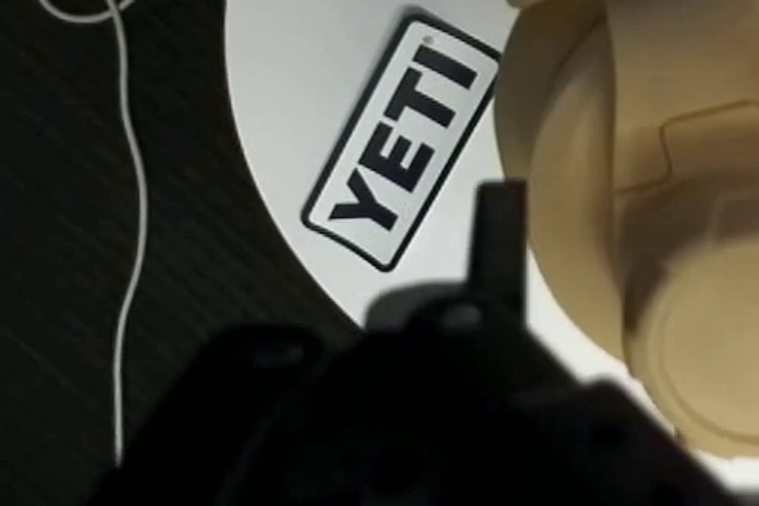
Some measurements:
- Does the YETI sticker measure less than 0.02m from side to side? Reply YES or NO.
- NO
